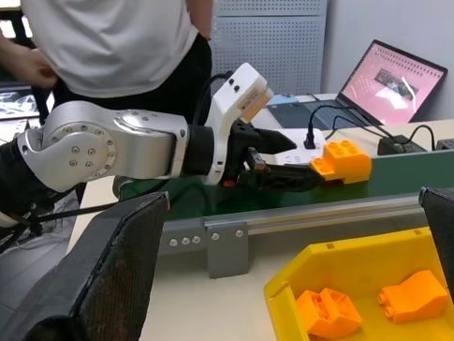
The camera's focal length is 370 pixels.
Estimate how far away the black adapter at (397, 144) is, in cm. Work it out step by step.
True size ≈ 6.1 cm
Endpoints: (379, 146), (416, 143)
Size in the image = √((416 − 379)² + (146 − 143)²) = 37 px
Distance = focal length × true size ÷ size in the image = 370 × 6.1 ÷ 37 = 61.0 cm
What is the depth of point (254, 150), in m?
0.365
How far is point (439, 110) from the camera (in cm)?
96.6
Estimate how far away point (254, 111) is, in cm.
35.4
